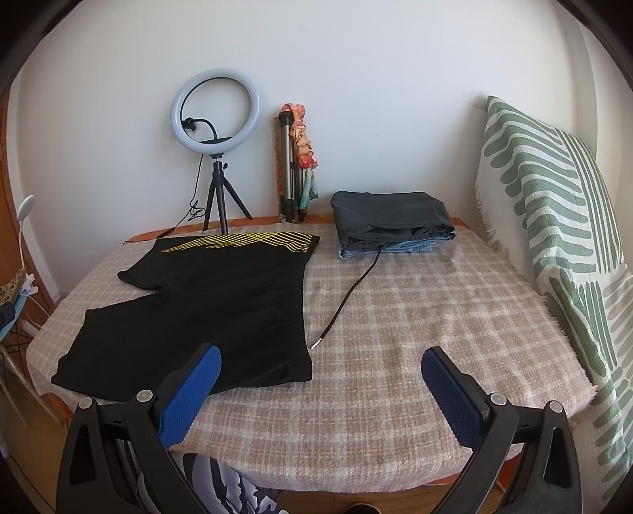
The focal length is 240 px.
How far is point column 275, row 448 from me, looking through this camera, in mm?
199 mm
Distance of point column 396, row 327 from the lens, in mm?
332 mm
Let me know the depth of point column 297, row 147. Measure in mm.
549 mm
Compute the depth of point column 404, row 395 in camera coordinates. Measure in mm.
243 mm
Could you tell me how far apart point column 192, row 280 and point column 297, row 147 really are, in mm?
401 mm
